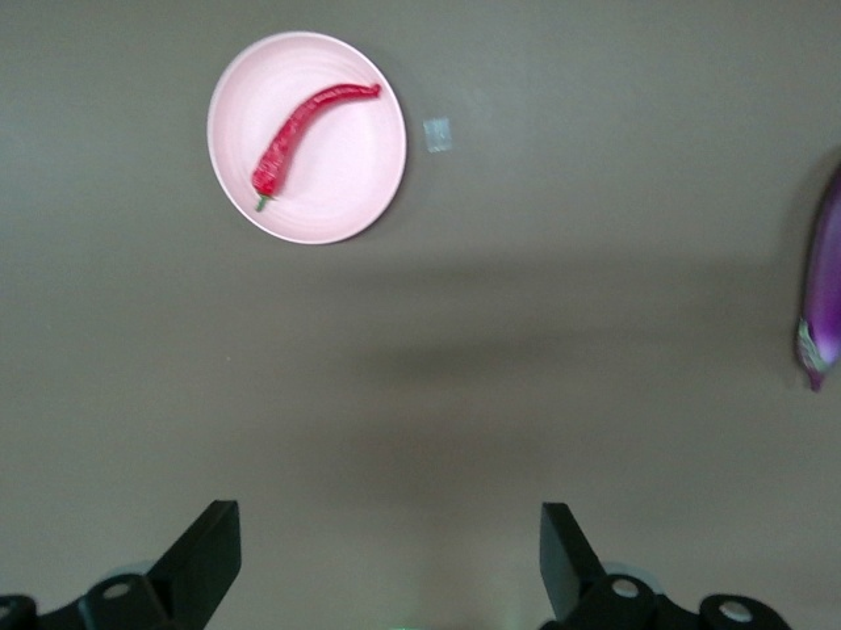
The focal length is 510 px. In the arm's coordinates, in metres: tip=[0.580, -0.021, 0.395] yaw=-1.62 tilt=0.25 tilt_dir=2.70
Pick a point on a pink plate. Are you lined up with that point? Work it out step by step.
Pink plate: pixel (348, 163)
Where the gripper would land: (450, 262)
Error right in the image ≈ -0.104 m
Error up in the image ≈ 0.102 m
Image right, in the arm's axes = (cos(yaw), sin(yaw)) = (cos(-1.62), sin(-1.62)) = (-0.049, -0.999)
Image up, in the arm's axes = (-sin(yaw), cos(yaw)) = (0.999, -0.049)
Move = error right × image right + error up × image up = -0.104 × (-0.049, -0.999) + 0.102 × (0.999, -0.049) = (0.107, 0.099) m
Goal = tip + move = (0.580, -0.021) + (0.107, 0.099) = (0.687, 0.078) m
Distance to move = √(0.107² + 0.099²) = 0.146 m
Lined up (within 0.02 m)? 0.146 ≥ 0.02, so no
